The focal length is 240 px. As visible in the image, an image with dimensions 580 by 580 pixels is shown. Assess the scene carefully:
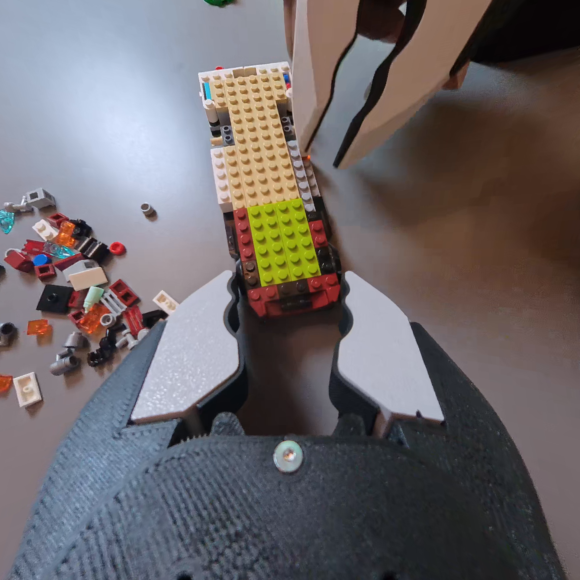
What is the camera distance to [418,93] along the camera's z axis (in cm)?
10.5

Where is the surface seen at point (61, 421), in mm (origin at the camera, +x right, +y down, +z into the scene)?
(-121, 70, 129)

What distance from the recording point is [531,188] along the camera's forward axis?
0.566ft

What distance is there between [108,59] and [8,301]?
201 mm

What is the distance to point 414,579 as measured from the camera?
1.43 inches

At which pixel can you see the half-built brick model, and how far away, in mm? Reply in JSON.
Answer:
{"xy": [266, 175], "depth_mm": 149}

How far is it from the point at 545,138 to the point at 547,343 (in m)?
0.16

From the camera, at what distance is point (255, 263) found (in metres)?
0.13

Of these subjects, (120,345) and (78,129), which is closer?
(120,345)

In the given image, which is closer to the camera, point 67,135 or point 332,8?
point 332,8

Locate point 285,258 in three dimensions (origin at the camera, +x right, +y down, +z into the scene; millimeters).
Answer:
(-2, -17, 132)

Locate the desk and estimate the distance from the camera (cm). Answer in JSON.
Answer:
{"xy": [439, 282], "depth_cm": 15.4}

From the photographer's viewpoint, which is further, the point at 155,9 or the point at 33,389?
the point at 155,9

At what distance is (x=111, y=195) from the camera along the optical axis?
16.5cm

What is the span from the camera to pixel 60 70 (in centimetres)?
19.3

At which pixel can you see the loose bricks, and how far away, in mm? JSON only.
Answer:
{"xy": [89, 278], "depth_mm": 144}

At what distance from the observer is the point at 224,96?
0.539 feet

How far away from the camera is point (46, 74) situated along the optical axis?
192 mm

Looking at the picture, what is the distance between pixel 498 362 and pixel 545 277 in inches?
2.64

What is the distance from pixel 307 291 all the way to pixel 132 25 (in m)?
0.28
